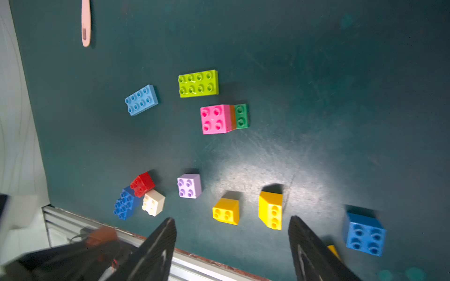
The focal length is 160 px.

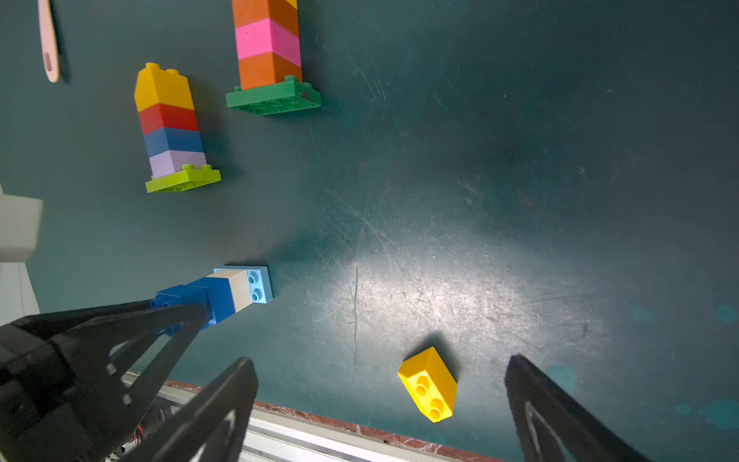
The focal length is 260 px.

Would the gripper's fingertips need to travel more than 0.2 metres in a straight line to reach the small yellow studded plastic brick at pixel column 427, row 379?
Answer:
No
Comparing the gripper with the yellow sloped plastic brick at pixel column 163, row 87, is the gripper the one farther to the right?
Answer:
Yes
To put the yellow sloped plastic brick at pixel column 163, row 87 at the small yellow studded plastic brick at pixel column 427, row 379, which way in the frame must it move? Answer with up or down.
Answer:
down
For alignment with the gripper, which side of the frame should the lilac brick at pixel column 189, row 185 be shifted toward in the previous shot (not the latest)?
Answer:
right
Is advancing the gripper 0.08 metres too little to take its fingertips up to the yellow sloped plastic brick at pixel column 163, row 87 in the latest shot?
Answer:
Yes
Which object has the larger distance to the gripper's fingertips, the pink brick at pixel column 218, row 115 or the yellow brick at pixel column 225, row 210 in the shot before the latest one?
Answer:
yellow brick
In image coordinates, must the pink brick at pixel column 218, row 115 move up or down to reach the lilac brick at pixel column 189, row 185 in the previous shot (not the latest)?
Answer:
down
